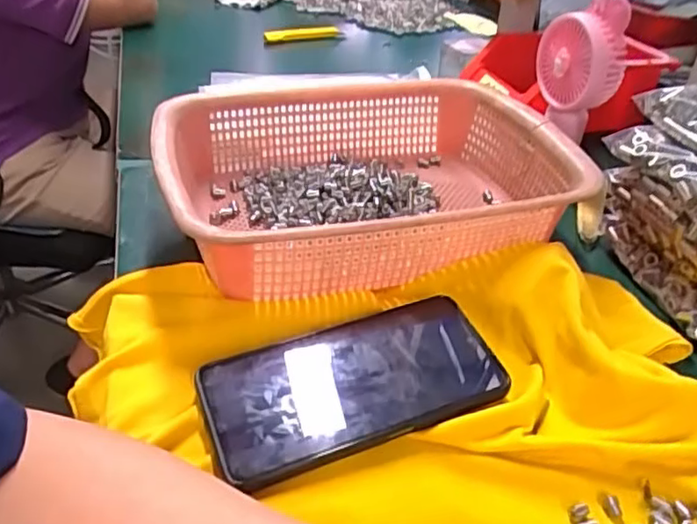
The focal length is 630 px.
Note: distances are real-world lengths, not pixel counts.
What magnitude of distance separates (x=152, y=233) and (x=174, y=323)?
0.374 ft

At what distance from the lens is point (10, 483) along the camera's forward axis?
0.226m

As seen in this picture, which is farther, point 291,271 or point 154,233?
point 154,233

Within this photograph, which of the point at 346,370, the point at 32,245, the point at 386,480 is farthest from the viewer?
the point at 32,245

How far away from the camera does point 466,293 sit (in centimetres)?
40.2

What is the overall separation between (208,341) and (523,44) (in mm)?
494

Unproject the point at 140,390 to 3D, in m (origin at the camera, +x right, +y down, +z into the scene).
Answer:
(-0.115, 0.071, 0.347)

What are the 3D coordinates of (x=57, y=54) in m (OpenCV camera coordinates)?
(-0.429, -0.306, 0.924)

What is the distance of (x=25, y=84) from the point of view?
3.174 feet

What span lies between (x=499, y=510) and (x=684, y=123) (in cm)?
27.9

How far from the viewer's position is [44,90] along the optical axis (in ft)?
3.211

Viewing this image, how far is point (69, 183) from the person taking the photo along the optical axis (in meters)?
1.015

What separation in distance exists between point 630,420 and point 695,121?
20.2 cm

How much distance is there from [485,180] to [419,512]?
31.6 centimetres

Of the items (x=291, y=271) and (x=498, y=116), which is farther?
(x=498, y=116)

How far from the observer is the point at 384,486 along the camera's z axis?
314 millimetres

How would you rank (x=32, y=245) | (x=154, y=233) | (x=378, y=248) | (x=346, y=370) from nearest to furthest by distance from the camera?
1. (x=346, y=370)
2. (x=378, y=248)
3. (x=154, y=233)
4. (x=32, y=245)

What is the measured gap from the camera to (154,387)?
0.348 metres

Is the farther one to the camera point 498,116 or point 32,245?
point 32,245

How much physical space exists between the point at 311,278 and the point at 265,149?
0.196 m

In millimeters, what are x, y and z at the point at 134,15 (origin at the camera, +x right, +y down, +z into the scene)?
(-308, -355, 904)

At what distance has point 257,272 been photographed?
378mm

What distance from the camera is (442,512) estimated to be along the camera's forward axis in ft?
1.009
